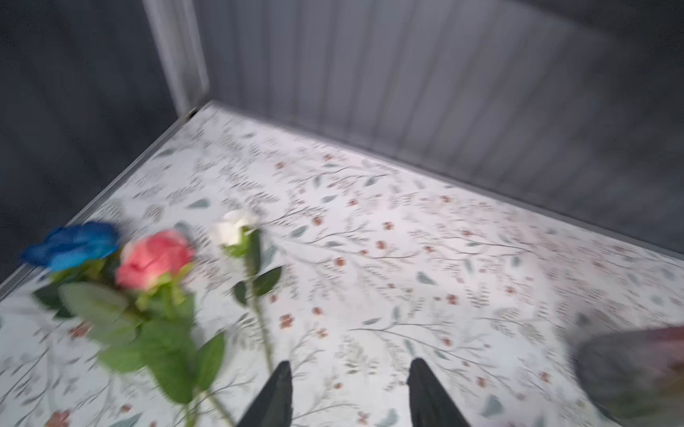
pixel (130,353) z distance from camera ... 10.4 inches
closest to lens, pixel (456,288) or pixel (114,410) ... Pixel (114,410)
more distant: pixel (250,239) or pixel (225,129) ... Pixel (225,129)
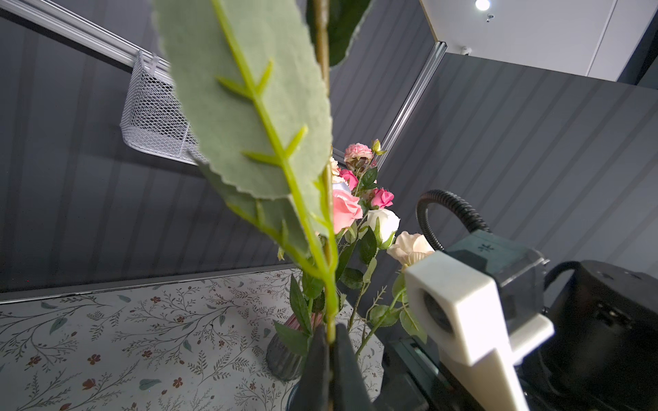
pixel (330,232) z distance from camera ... 3.2 inches
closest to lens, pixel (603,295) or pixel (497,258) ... Pixel (497,258)
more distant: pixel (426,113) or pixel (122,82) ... Pixel (426,113)
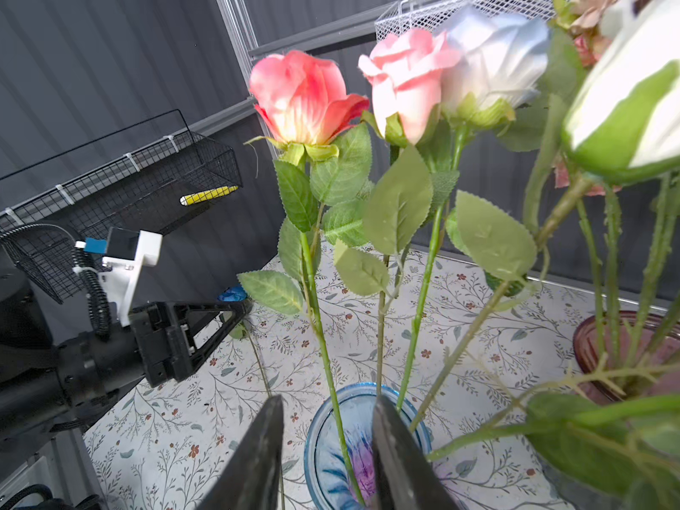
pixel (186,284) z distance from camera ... 28.1 inches
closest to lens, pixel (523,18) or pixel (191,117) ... Pixel (523,18)
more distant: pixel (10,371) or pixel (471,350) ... Pixel (471,350)
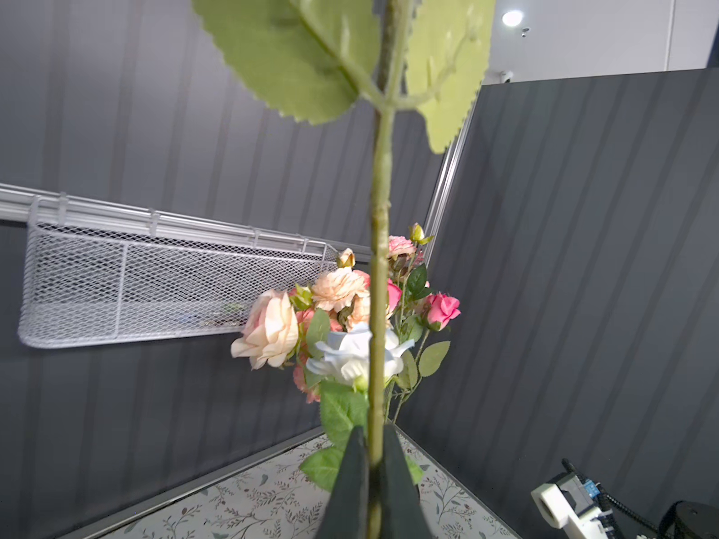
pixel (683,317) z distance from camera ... 20.5 inches
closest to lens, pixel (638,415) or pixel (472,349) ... Pixel (638,415)
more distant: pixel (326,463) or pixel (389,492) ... Pixel (326,463)
